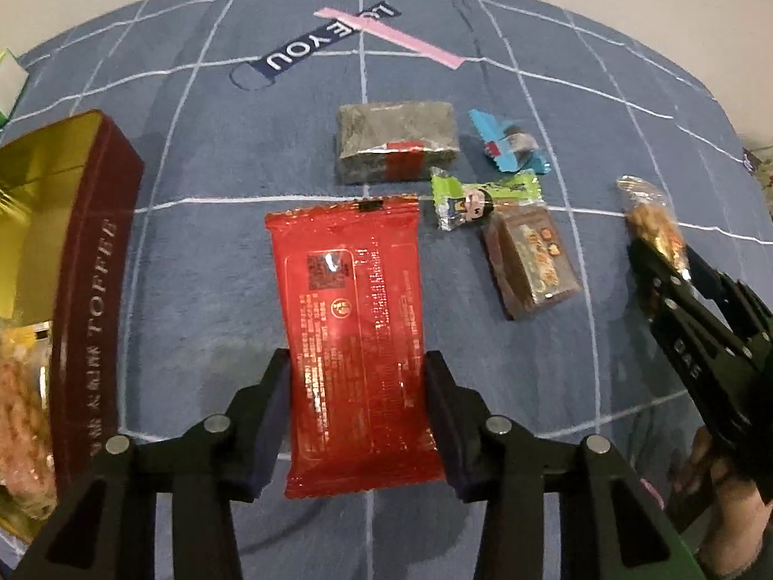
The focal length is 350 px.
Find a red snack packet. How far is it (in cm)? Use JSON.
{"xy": [355, 320], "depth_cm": 11.1}
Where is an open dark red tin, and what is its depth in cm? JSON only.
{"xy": [98, 282], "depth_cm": 13.5}
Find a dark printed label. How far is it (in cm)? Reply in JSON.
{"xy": [329, 39], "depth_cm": 22.4}
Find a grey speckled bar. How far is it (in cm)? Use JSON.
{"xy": [396, 146], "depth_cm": 15.9}
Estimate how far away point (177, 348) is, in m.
0.148
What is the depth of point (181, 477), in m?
0.054
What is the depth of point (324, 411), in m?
0.104
